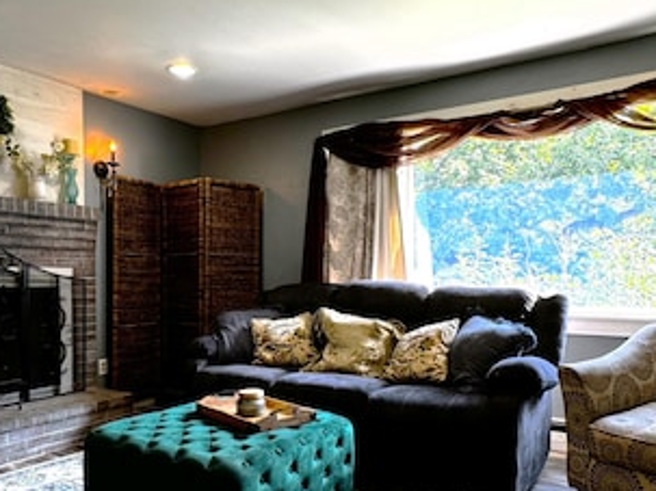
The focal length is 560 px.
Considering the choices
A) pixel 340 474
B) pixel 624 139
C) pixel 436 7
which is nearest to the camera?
pixel 340 474

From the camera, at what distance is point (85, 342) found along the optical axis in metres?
3.98

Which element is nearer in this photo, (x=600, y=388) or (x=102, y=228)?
(x=600, y=388)

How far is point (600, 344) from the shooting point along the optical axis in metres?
3.47

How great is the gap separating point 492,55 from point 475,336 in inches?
71.4

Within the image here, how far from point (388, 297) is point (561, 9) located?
1871 mm

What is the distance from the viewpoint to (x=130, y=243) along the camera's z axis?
14.7 feet

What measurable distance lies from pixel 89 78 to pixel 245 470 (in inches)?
127

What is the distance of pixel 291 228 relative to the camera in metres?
4.78

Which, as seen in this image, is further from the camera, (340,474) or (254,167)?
(254,167)

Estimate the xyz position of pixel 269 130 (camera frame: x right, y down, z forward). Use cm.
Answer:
(-51, -97, 495)

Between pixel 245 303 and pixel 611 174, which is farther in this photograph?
pixel 245 303

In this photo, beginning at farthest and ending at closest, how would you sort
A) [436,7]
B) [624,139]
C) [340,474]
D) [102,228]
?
[102,228] > [624,139] > [436,7] > [340,474]

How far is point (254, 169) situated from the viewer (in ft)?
16.5

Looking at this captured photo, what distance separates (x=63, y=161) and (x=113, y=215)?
1.82 ft

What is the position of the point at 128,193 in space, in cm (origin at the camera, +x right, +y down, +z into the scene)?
(-160, -40, 450)

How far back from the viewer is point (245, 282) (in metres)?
4.81

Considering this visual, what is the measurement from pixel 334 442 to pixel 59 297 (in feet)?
8.15

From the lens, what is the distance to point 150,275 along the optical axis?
15.1 ft

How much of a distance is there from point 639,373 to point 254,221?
3197 mm

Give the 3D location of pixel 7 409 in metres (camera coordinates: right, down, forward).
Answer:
(-1.99, 1.03, 3.35)

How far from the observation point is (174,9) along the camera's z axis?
296cm

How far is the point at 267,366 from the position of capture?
3511 millimetres
